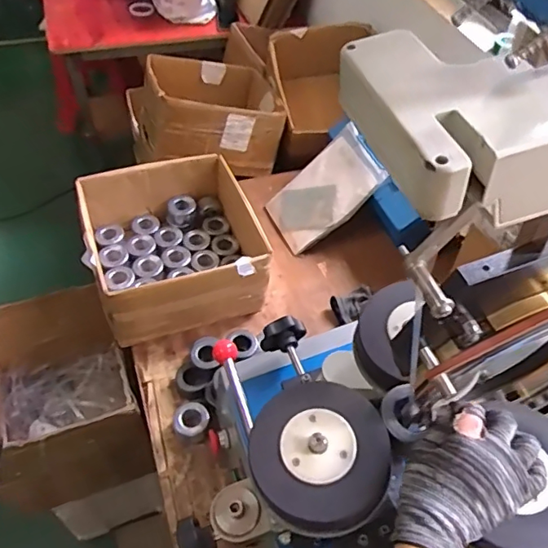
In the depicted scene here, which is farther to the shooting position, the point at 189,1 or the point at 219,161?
the point at 189,1

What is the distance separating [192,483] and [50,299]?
0.49 meters

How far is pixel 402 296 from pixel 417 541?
255mm

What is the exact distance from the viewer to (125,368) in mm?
1002

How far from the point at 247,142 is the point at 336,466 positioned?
0.96 metres

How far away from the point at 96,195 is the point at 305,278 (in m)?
0.48

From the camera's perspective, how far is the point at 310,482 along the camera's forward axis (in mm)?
477

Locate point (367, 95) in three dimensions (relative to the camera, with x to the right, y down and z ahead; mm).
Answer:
(48, -92, 271)

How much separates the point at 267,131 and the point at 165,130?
0.26 metres

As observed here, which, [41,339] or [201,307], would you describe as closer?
[201,307]

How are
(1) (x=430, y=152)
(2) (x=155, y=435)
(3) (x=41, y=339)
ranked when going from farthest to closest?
(3) (x=41, y=339) > (2) (x=155, y=435) > (1) (x=430, y=152)

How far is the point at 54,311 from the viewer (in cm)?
109.0

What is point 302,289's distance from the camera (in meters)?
1.12

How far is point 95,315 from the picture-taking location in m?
1.11

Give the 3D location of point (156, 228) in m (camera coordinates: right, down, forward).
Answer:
(-0.259, -0.100, 1.161)

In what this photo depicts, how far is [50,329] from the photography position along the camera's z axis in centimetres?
110.9

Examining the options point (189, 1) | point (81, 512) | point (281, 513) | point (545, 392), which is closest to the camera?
point (281, 513)

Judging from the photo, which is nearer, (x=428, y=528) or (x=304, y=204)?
(x=428, y=528)

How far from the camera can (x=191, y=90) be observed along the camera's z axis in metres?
1.49

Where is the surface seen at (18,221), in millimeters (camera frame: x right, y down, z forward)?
(-1296, -267, 2661)

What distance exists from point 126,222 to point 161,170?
14.2cm

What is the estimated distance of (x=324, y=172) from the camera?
1218mm

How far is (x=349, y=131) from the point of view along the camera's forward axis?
3.962 ft
